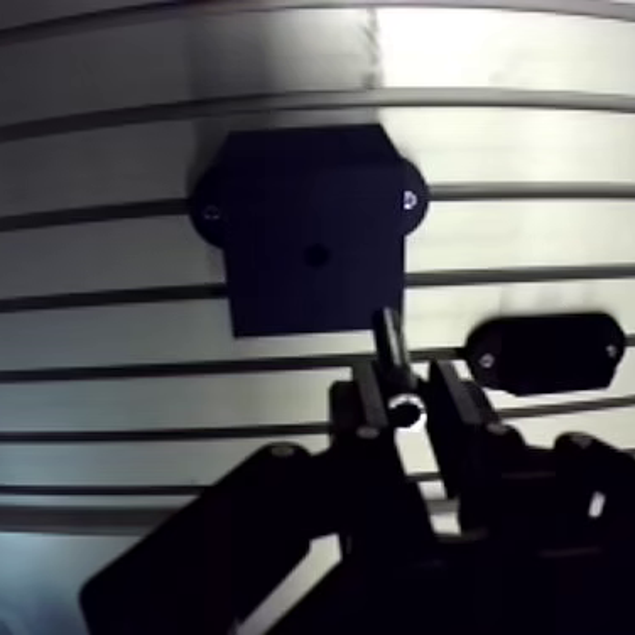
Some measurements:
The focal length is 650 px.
bolt position in the image - 390,347
required jaw opening for the block at pixel 311,228 - 11 centimetres
holder pixel - 542,352
